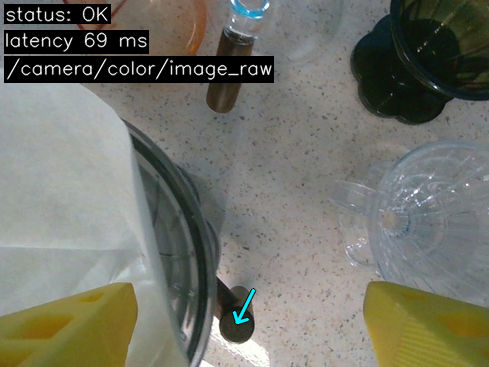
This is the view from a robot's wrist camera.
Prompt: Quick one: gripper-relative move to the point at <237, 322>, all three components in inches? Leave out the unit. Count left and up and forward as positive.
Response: 0.2, -2.4, 1.6

